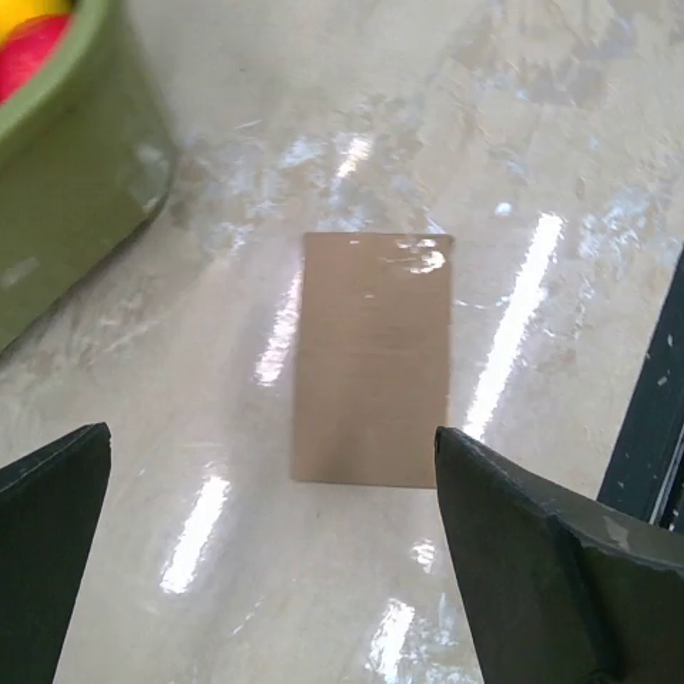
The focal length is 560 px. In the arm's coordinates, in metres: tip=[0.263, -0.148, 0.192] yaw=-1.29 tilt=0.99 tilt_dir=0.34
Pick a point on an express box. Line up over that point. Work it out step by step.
Express box: at (372, 358)
Where the gripper would land: (292, 435)
Gap right in the picture ~ 0.031 m
Gap up in the picture ~ 0.029 m
Picture right, in the arm's axes = (cos(yaw), sin(yaw)) = (cos(-1.29), sin(-1.29)) = (0.277, -0.961)
Picture up, in the arm's axes = (-sin(yaw), cos(yaw)) = (0.961, 0.277)
Move = gap right * picture right + gap up * picture up = 0.031 * (0.277, -0.961) + 0.029 * (0.961, 0.277) = (0.036, -0.022) m
Goal = tip + move = (0.263, -0.148) + (0.036, -0.022) = (0.299, -0.170) m
Length of the move = sqrt(0.036**2 + (-0.022)**2) = 0.042 m
Lined up before moving (within 0.02 m)? 0.042 >= 0.02, so no
